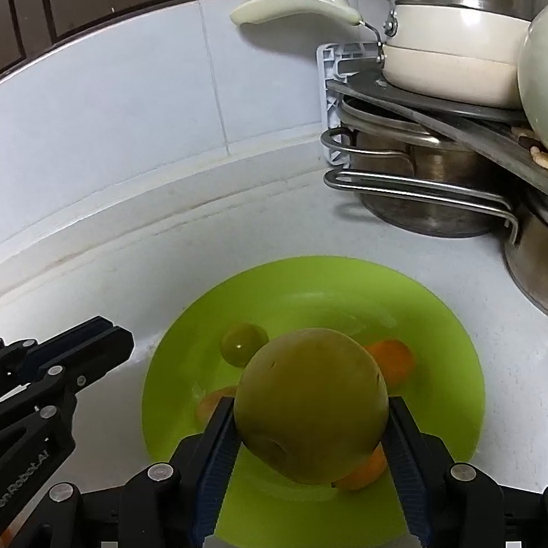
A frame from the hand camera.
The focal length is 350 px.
Question: Measured from the camera, is the large yellow-green fruit at [310, 410] closer or farther than the green plate at [272, 516]?
Answer: closer

Question: Would the gripper, opening to 80 mm, be wide enough for the large yellow-green fruit at [310, 410]? Reply YES or NO.
Answer: YES

Question: Answer down or up: on screen, which way is the large yellow-green fruit at [310, 410] from the green plate at [272, 516]?
Answer: up

